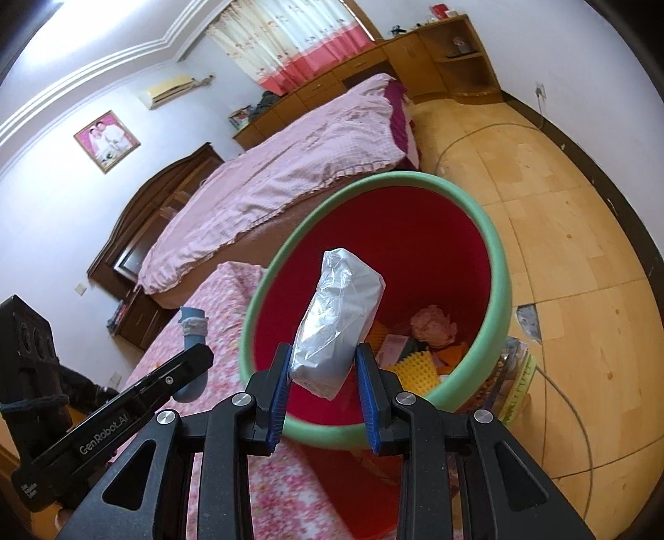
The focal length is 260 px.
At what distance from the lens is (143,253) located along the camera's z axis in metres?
1.851

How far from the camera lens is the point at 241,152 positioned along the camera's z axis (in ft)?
10.273

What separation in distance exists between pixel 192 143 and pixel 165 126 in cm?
44.3

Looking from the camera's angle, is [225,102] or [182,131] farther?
[225,102]

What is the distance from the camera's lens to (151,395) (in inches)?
4.01

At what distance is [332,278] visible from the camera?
0.126 meters

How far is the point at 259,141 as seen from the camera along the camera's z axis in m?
3.002

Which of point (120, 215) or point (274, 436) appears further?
point (120, 215)

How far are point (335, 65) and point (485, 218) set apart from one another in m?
3.283

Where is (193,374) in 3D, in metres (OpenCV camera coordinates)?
(-0.085, 0.058, 0.141)

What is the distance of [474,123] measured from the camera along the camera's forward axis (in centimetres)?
133.0

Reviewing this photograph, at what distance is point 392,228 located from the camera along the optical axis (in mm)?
277

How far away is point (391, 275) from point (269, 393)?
0.279 metres

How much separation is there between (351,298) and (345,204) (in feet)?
0.594

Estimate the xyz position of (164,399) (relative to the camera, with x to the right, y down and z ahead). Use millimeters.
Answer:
(-91, 65, 113)

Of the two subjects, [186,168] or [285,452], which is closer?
[285,452]

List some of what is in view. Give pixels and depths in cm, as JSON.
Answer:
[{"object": "silvery plastic packet", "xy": [338, 326], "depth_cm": 11.4}, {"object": "red bin", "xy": [499, 290], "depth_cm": 12.6}]

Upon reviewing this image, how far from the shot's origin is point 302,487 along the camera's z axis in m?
0.133
